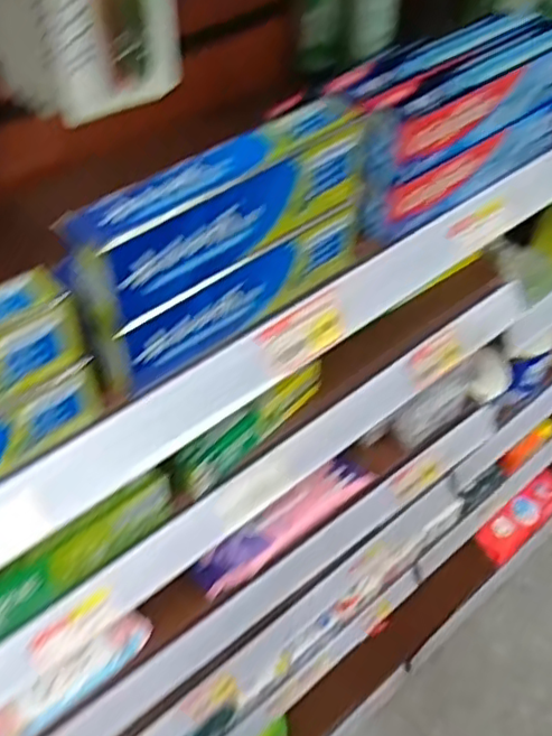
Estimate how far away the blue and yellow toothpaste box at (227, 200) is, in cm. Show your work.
Endpoints: (78, 280), (362, 121)
Physical size ≈ 18.9 cm
Size in the image = √((362 − 78)² + (280 − 121)²) = 325 px
Focal length ≈ 680 px
Depth = focal length × physical size ÷ size in the image = 680 × 18.9 ÷ 325 = 39.5 cm
